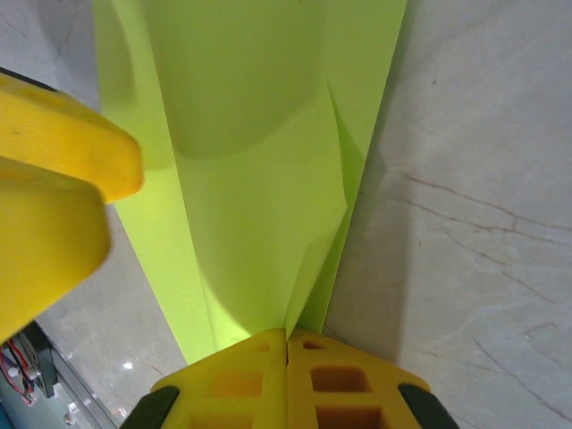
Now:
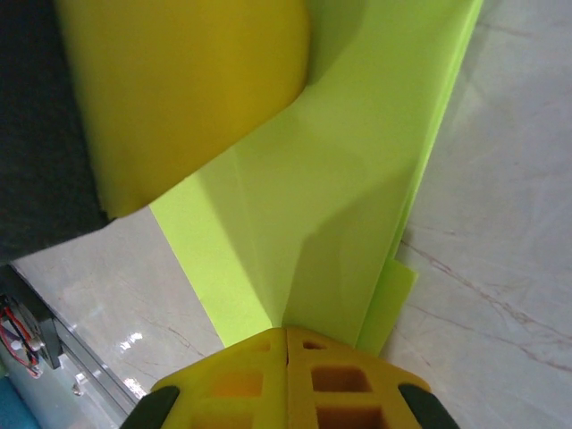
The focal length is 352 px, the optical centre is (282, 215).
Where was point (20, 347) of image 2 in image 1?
[16, 374]
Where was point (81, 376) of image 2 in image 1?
[73, 406]
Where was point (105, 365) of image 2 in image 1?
[95, 395]
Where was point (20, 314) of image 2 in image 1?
[19, 343]
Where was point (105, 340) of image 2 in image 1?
[96, 369]
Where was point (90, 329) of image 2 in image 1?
[83, 358]
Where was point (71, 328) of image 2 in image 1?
[66, 358]
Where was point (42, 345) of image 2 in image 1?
[38, 374]
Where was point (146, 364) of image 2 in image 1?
[131, 394]
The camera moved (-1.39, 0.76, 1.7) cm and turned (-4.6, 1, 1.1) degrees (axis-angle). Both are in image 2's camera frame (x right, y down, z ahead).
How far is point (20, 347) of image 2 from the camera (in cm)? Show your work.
Match in image 1: (16, 374)
Lens distortion: small
Without the rotation = (16, 374) rotated by (4.6, -1, -1.1) degrees = (18, 348)
Parallax in x = 18 - 20 = -2 px, too small to triangulate
Depth ≈ 31.7 cm
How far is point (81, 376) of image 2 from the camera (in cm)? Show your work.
Match in image 1: (73, 406)
Lens distortion: small
Without the rotation = (73, 406) rotated by (4.6, -1, -1.1) degrees = (76, 376)
Parallax in x = 76 - 81 = -5 px, too small to triangulate
Depth ≈ 27.2 cm
